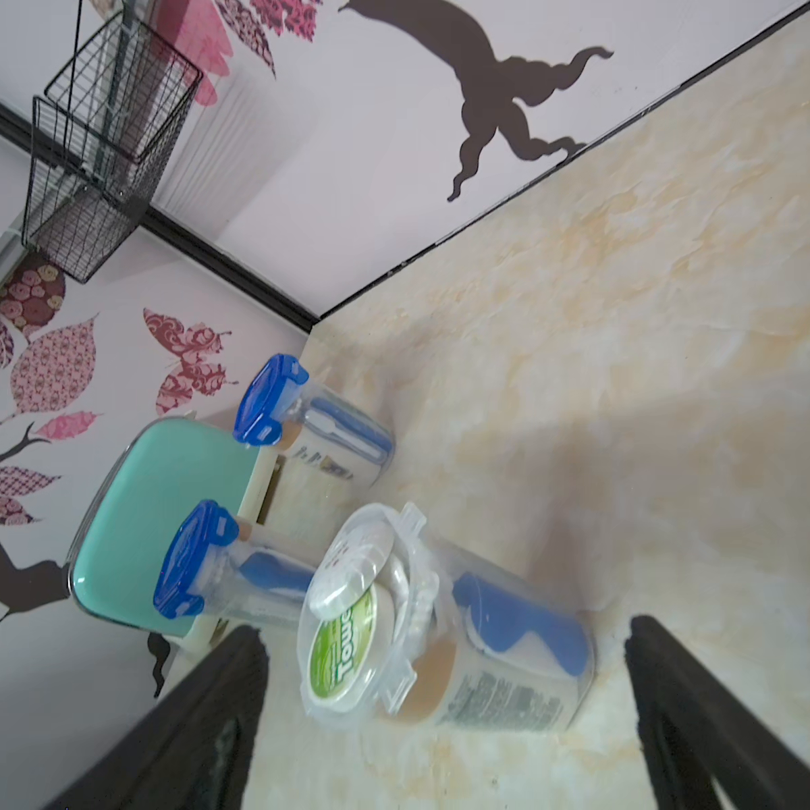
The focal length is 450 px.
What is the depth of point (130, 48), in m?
0.541
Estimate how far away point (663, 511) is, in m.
0.263
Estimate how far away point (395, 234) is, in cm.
70.6
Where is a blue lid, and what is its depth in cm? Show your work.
Pixel: (256, 428)
Edges: (249, 443), (291, 356)
Apparent size = √((291 − 249)² + (443 − 356)²) = 97 px
Actual size ≈ 8.5 cm
Distance from the camera = focal length × actual size ÷ apparent size = 450 × 8.5 ÷ 97 = 39.4 cm
